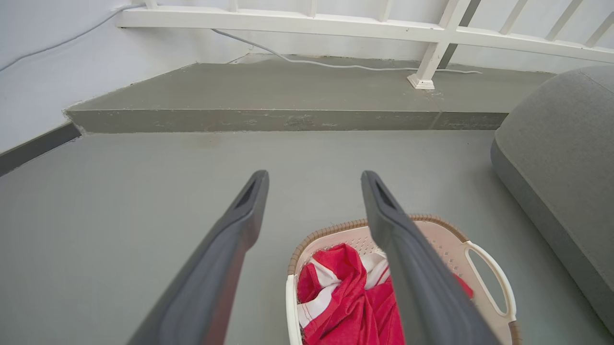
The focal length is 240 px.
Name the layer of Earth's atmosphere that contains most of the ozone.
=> The stratosphere
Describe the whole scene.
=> A gripper's two fingers are held above a grey floor, with a pale basket of red and white cloth below them. Behind it, a low grey step runs beneath a white railing, with a cable lying along it. A rounded grey piece that looks like upholstered furniture sits on the right.
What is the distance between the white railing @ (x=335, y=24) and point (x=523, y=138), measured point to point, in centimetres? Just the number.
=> 51.1
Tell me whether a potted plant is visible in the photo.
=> No, there is no potted plant in view.
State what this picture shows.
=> Two dark gripper fingers reach over a light-coloured basket holding red and white fabric on a grey floor.
